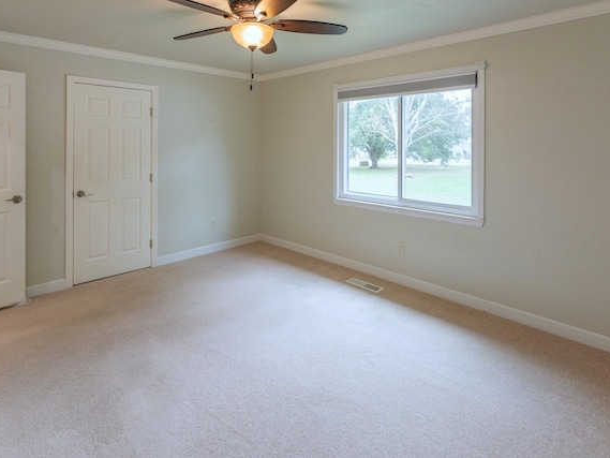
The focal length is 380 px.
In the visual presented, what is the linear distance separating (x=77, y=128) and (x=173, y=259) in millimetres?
1802

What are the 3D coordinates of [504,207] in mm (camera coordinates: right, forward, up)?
(1684, 3139, 181)

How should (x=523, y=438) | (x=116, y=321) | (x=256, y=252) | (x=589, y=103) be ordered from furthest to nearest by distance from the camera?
1. (x=256, y=252)
2. (x=116, y=321)
3. (x=589, y=103)
4. (x=523, y=438)

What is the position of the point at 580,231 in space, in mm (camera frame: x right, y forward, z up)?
(2033, 2732, -16)

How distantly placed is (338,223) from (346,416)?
2.88 m

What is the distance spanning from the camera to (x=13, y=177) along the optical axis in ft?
10.9

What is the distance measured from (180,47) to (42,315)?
9.23 feet

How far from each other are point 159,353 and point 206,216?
8.79ft

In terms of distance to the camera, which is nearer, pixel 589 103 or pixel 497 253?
pixel 589 103

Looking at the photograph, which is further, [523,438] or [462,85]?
[462,85]

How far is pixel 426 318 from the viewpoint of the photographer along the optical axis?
3200 mm

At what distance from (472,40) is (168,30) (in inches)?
103

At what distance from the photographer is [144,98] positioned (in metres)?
4.29

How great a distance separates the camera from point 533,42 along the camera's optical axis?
112 inches

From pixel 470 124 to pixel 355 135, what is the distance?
1.43m

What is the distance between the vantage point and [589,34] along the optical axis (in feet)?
8.51

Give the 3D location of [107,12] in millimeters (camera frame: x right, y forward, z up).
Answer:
(-1460, 2809, 1604)

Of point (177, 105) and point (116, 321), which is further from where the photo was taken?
point (177, 105)

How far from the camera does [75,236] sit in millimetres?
3924

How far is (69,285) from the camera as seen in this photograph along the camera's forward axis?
391cm

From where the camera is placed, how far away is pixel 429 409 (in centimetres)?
206

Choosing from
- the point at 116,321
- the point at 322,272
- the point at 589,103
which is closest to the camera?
the point at 589,103

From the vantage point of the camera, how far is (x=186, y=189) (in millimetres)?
4819
